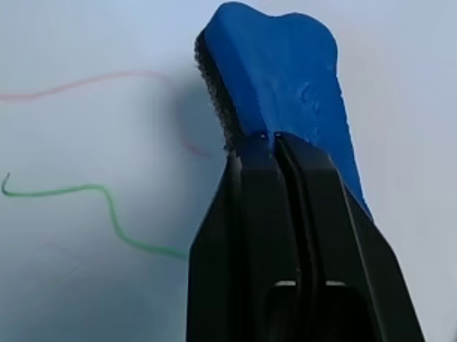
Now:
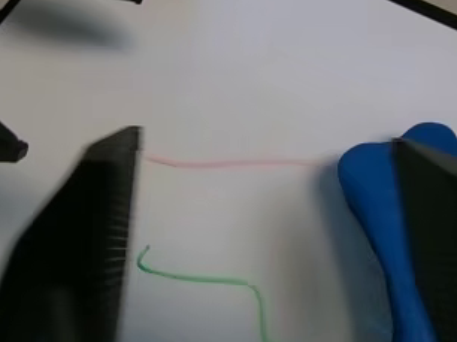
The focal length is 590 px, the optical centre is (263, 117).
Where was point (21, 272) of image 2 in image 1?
on the gripper
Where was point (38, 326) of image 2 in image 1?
on the gripper
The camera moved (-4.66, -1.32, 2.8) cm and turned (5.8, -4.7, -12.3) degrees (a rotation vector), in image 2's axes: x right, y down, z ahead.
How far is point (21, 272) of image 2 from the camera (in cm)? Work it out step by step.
Match in image 1: it moves with the camera, so can't triangulate
Depth by eye ≈ 8.6 cm
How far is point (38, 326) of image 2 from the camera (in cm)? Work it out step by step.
Match in image 1: it moves with the camera, so can't triangulate
Depth by eye ≈ 7.8 cm
